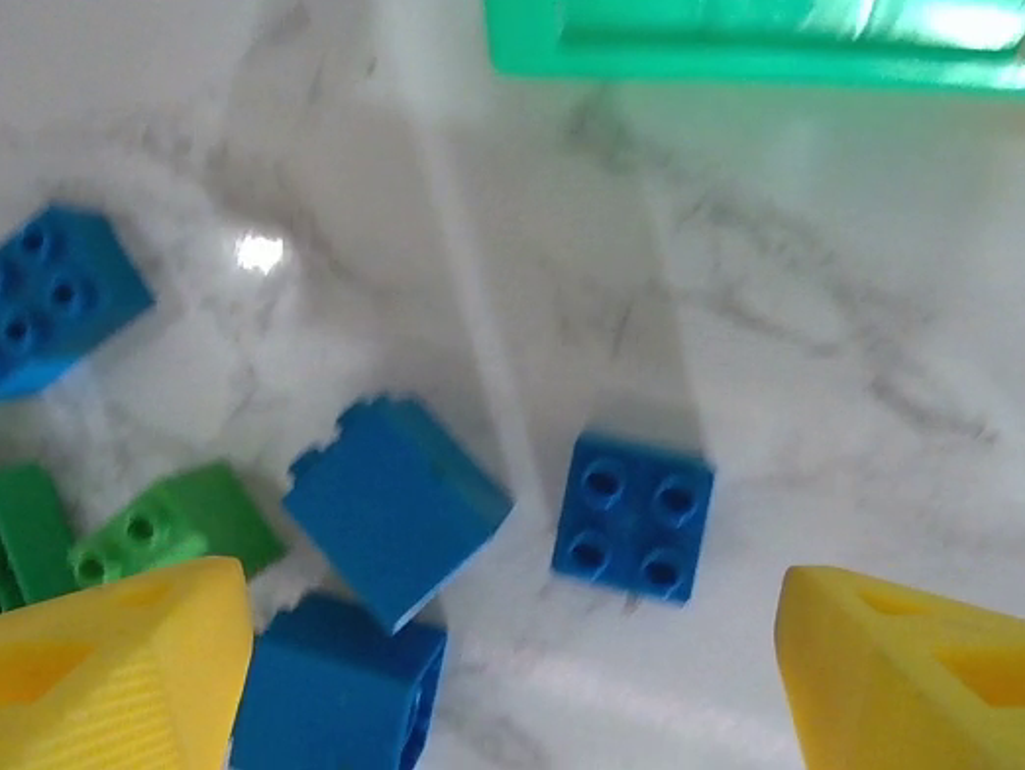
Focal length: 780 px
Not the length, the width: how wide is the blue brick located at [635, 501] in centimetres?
3.1cm
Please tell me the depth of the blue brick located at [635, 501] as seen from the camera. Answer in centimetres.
16.9cm
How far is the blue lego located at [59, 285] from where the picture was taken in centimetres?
19.3cm
